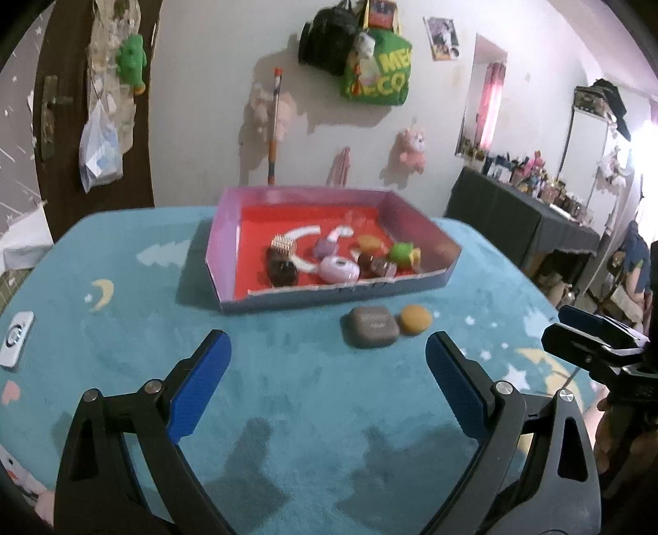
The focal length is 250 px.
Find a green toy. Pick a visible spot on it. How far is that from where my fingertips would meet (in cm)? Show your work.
Where the fingertips would meet: at (326, 329), depth ≈ 13.1 cm
Green toy: at (405, 255), depth ≈ 35.1 cm
Ahead = object depth - fingertip depth = 35.1 - 13.1 = 22.0 cm
Right of the fingertips ≈ 11.3 cm
Down from the fingertips ≈ -4.5 cm
Total distance = sqrt(ahead^2 + right^2 + down^2) = sqrt(22.0^2 + 11.3^2 + (-4.5)^2) = 25.1 cm
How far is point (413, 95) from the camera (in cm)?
108.9
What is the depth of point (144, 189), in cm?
103.8
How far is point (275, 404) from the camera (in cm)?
18.4
